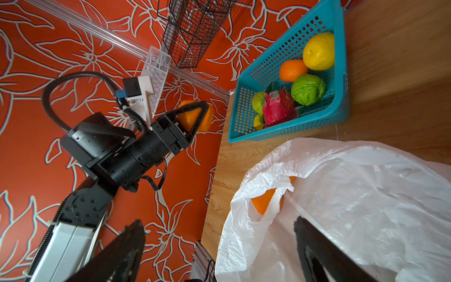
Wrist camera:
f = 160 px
[request] Which of these two is closer to the gripper's fingertips: the bag located at (368, 193) or the orange fruit located at (293, 68)?
[reply] The bag.
[request] Does the dragon fruit located at (279, 105) have to move farther from or closer to the camera to get to the bag located at (368, 193)?
[reply] Closer.
[request] To avoid the dragon fruit located at (279, 105), does the gripper go right or left?
[reply] Left.
[request] in the picture, is the bag located at (368, 193) down or up relative to the dragon fruit located at (279, 105)?
[reply] Down.
